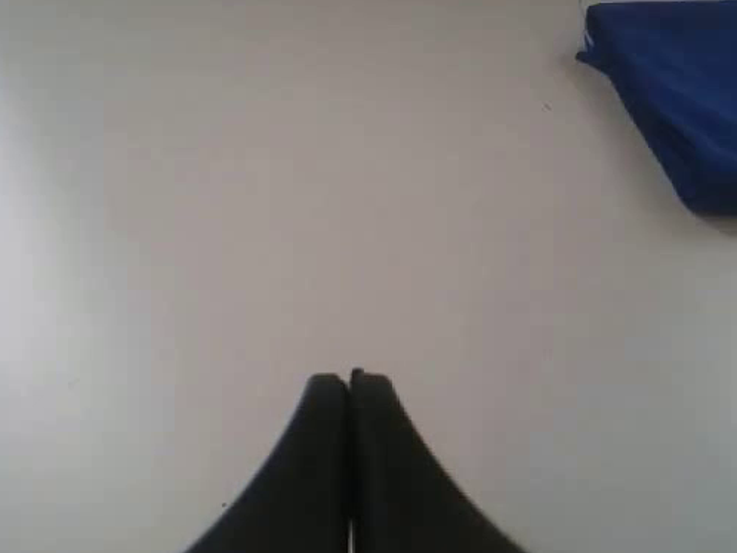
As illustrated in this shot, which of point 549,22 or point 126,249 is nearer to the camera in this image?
point 126,249

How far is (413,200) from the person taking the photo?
34.5 cm

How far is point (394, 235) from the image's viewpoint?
32.7cm

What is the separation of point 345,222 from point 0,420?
16.1 centimetres

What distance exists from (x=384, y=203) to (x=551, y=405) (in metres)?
0.13

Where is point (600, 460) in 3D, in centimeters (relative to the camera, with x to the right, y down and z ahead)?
(7.6, 6.0, 24.8)

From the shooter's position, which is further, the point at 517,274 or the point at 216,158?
the point at 216,158

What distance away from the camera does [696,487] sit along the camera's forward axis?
9.53 inches

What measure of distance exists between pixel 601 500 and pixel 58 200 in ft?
0.89

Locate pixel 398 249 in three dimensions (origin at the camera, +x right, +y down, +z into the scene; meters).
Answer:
(0.013, -0.012, 0.321)

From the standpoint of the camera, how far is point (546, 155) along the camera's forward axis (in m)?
0.37

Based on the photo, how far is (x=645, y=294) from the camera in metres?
0.30

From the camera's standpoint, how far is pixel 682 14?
429 mm

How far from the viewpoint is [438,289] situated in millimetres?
304

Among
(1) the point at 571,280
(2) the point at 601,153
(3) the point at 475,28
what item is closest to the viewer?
(1) the point at 571,280

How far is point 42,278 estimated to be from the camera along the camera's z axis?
1.015 feet

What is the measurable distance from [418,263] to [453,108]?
125mm

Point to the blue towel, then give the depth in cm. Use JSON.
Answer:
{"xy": [725, 96], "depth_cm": 37.4}
